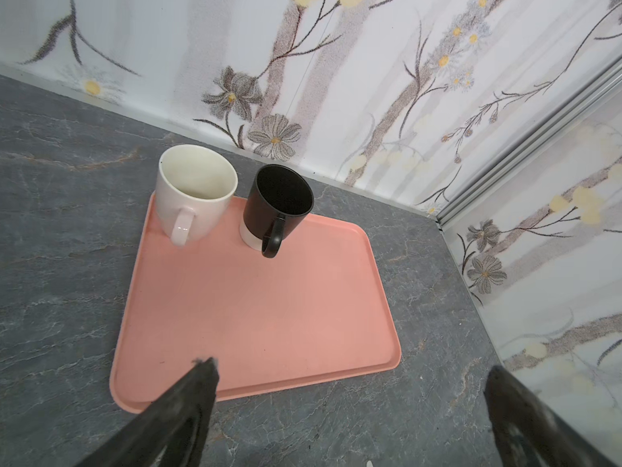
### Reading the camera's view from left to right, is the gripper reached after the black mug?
yes

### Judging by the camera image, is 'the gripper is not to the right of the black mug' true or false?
false

